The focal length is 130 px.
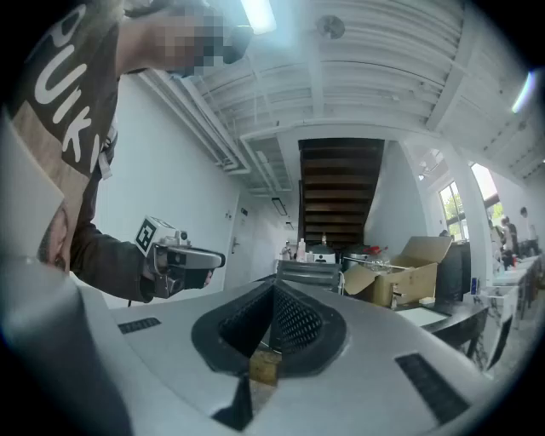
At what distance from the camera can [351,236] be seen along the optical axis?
104.53 inches

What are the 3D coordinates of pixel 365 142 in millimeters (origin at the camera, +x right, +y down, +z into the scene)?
(1396, -1121, 1525)

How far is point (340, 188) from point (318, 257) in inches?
51.46

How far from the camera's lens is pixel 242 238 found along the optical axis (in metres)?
2.831

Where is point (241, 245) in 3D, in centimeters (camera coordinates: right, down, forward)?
(-69.7, 63.4, 279.0)

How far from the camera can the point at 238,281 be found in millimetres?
2595

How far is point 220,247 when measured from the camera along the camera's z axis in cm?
216.4

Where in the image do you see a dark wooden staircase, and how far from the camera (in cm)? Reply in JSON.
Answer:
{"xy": [341, 192], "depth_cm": 209.9}

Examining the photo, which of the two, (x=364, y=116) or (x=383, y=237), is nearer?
(x=364, y=116)

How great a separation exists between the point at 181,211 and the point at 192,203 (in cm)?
20.9

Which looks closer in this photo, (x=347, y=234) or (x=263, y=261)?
(x=347, y=234)

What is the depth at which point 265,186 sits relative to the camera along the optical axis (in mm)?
2989

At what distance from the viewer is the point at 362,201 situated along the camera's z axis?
2155mm

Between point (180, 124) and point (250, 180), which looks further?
point (250, 180)

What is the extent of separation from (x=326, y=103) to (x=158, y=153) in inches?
81.39

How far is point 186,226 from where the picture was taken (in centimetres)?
151.3

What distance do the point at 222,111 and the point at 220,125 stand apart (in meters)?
0.294

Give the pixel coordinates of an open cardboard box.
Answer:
[409,262]

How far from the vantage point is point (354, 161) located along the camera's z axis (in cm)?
172.8
